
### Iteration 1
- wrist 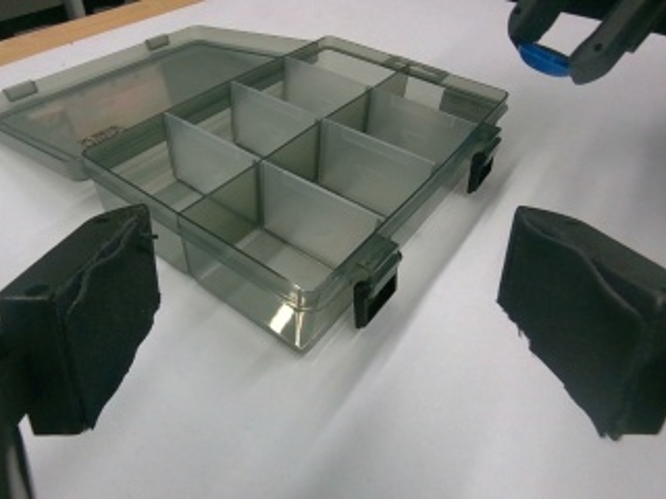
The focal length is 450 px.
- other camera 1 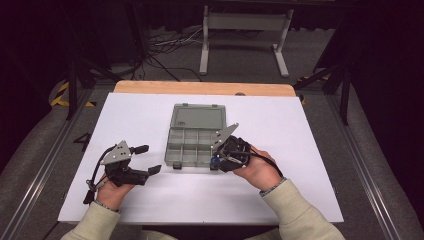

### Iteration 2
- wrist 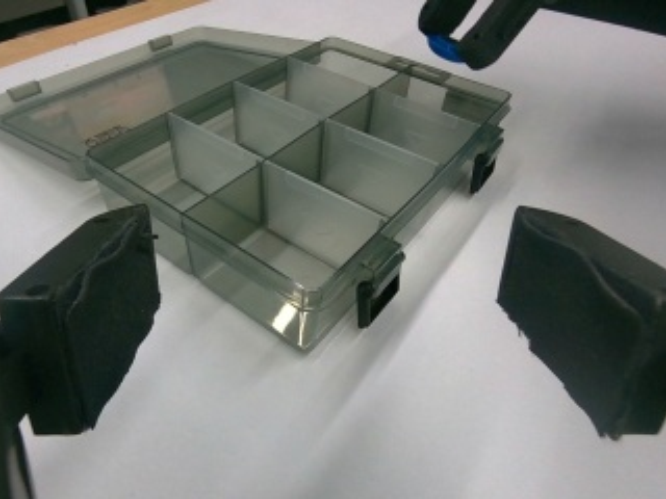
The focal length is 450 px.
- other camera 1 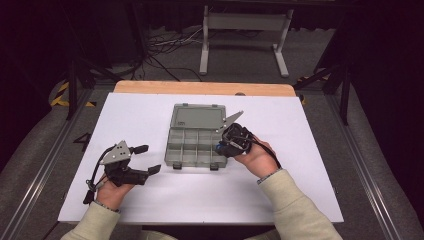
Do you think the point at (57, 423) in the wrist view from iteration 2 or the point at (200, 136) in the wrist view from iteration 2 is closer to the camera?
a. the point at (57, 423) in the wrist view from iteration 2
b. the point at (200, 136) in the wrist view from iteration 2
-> a.
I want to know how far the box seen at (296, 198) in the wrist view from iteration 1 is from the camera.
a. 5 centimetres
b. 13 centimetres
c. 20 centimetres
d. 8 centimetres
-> c.
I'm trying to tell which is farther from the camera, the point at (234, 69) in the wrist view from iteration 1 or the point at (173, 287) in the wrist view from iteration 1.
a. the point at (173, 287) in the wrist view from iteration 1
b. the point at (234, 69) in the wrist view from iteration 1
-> b.
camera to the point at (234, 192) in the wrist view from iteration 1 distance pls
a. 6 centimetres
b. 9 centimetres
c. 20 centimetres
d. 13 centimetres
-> c.
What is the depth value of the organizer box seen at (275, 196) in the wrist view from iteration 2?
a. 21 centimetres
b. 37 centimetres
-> a.
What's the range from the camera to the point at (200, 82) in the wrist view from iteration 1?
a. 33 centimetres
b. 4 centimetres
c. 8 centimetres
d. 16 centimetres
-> a.
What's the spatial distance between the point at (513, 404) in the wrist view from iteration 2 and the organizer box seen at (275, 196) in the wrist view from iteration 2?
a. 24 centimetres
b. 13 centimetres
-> b.
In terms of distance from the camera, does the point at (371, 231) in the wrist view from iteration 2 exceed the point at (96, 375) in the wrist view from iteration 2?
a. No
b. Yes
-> b.
